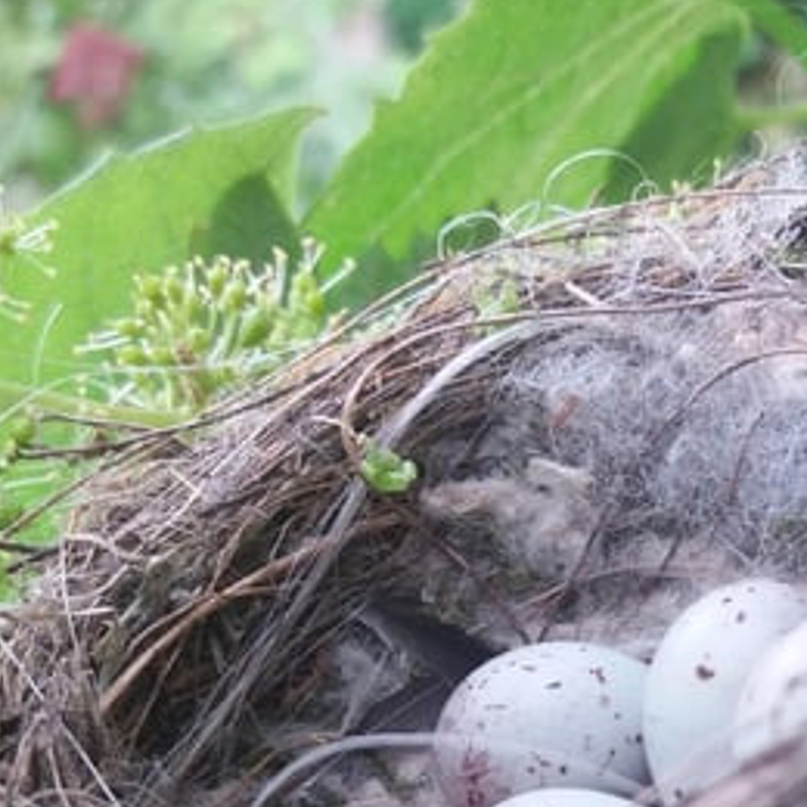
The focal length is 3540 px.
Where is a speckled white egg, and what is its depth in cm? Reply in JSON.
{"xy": [712, 678], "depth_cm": 28.4}
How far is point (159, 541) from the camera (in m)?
0.294
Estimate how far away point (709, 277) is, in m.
0.291
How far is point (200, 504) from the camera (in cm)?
29.7
